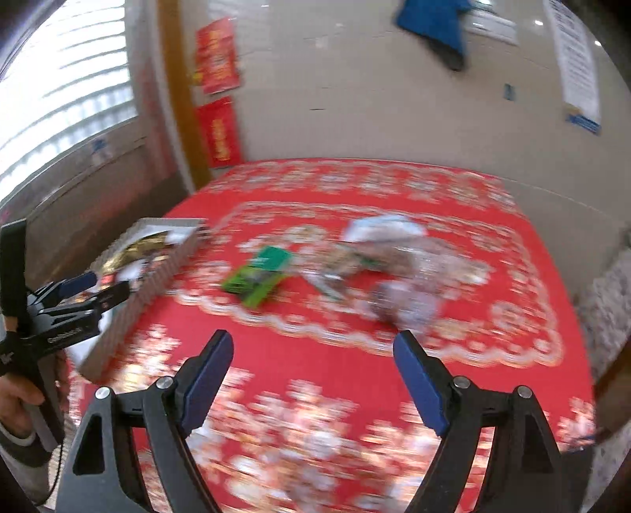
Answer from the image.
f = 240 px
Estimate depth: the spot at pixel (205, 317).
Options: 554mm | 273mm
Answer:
273mm
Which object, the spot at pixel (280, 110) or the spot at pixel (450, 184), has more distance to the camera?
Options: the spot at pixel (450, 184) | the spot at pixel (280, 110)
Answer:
the spot at pixel (280, 110)
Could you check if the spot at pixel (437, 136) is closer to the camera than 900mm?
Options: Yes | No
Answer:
Yes
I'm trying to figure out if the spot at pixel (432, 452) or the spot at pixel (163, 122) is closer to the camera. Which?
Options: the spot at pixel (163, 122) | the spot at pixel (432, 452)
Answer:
the spot at pixel (432, 452)
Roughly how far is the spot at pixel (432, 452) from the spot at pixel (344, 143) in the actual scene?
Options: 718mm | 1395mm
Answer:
718mm
